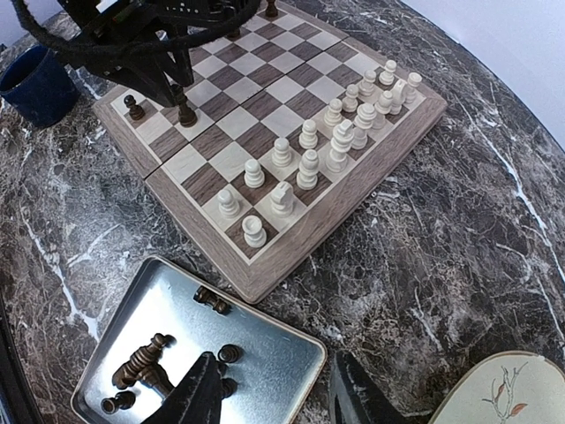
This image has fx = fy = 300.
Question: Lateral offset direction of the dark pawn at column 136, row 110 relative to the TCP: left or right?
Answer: Left

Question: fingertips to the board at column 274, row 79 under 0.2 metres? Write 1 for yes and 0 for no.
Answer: 0

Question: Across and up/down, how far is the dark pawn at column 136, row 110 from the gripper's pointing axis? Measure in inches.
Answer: Left by 5.5 inches, up by 2.5 inches

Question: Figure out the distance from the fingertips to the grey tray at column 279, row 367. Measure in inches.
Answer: 5.5 inches

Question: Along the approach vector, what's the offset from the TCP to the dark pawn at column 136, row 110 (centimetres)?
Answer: 22.6 centimetres

